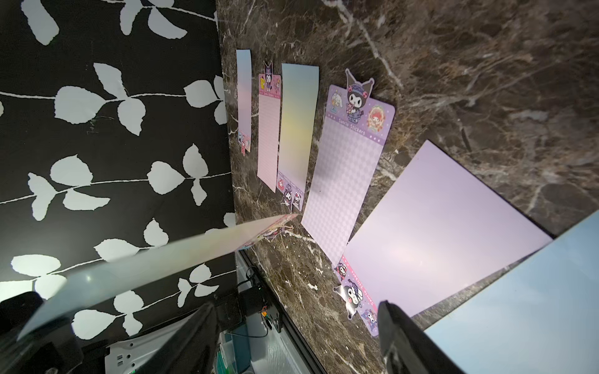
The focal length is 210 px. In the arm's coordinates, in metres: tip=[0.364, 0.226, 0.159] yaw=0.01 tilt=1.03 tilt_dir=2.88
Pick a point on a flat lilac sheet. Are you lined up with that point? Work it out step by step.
Flat lilac sheet: pixel (421, 233)
Going straight down, the gripper lands at: (450, 236)
Offset right in the picture ≈ -0.023 m
Offset up in the picture ≈ -0.006 m
Picture right, in the arm's axes = (cos(yaw), sin(yaw)) = (cos(0.01), sin(0.01)) = (1.000, 0.010)
Picture up, in the arm's axes = (-sin(yaw), cos(yaw)) = (-0.010, 1.000)
Move = offset right × picture right + offset up × picture up = -0.023 × (1.000, 0.010) + (-0.006) × (-0.010, 1.000) = (-0.023, -0.006) m
New position = tip + move = (0.364, 0.226) + (-0.023, -0.006) = (0.341, 0.220) m
Length of the move = √((-0.023)² + (-0.006)²) = 0.024 m
Lined up (within 0.02 m)? 0.024 ≥ 0.02, so no
